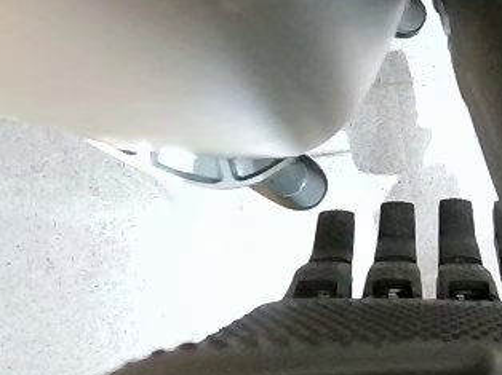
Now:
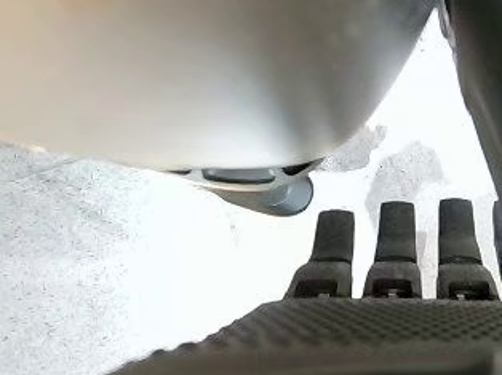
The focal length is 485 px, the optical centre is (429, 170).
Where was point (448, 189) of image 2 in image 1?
hidden
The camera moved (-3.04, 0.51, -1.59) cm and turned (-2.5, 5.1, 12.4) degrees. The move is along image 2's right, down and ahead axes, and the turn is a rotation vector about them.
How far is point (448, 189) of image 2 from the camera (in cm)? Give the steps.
Same point in image 1: hidden, so can't triangulate
Depth ≈ 62.5 cm
